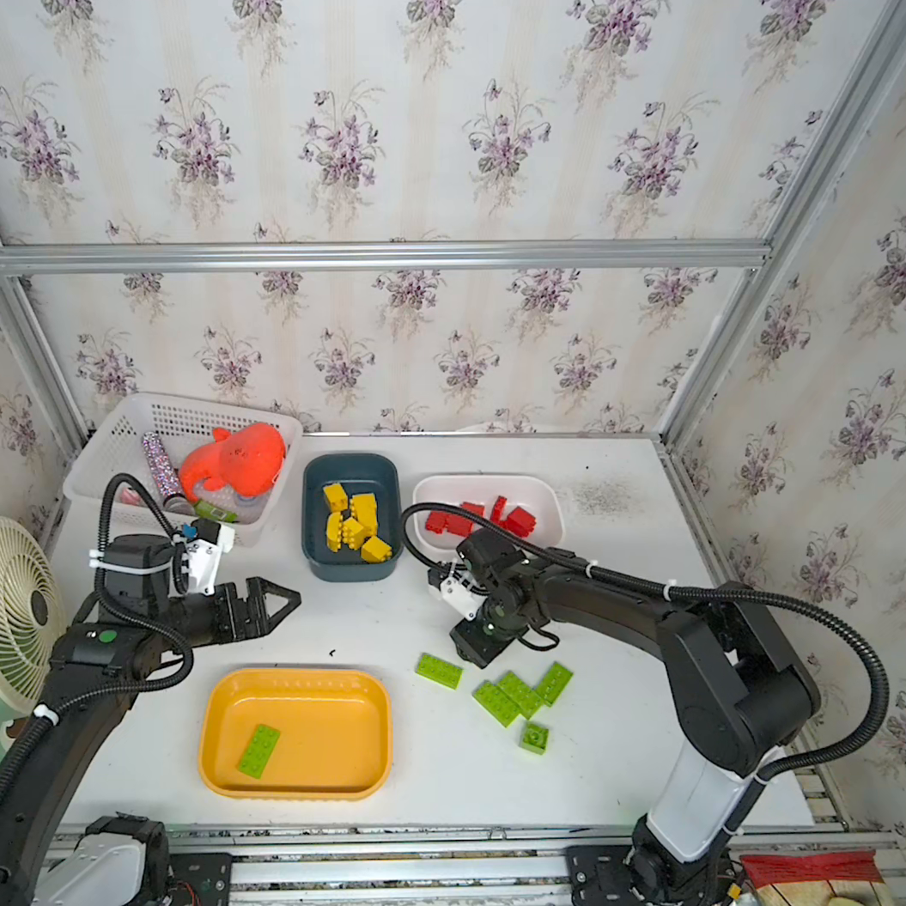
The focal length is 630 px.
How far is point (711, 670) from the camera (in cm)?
49.0
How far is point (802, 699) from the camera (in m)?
0.50
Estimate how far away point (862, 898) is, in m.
0.70
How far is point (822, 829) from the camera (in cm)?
82.1
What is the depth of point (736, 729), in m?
0.48
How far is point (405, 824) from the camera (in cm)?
80.6
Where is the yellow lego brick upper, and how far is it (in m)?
(374, 550), 1.034 m
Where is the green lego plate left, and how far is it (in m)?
(256, 756), 0.833 m
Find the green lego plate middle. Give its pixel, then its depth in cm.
(526, 698), 88.6 cm
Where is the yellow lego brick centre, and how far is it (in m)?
(362, 507), 1.093 m
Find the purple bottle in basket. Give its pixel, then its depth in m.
(165, 474), 1.106 m
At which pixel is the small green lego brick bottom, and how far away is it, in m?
(533, 737), 0.849 m
